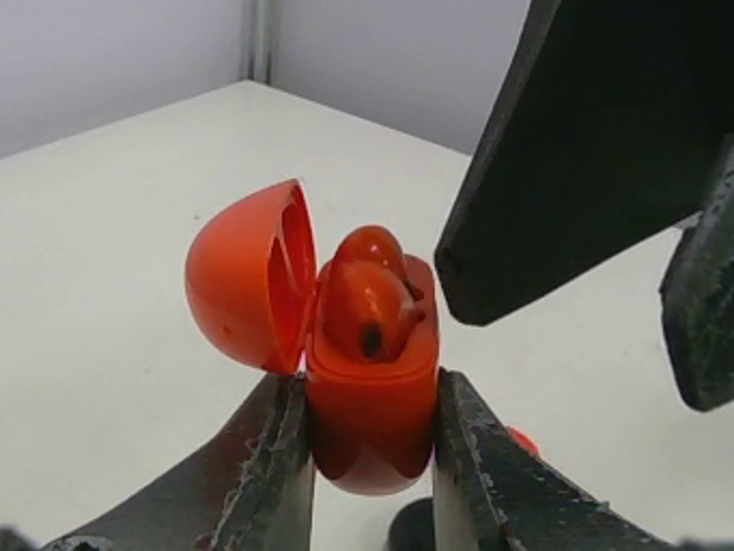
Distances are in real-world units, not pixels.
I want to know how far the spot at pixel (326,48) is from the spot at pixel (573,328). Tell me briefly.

Best guess: 485 mm.

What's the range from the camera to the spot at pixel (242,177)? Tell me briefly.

Approximately 734 mm.

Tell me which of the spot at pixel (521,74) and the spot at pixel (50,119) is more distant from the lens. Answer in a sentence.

The spot at pixel (50,119) is further.

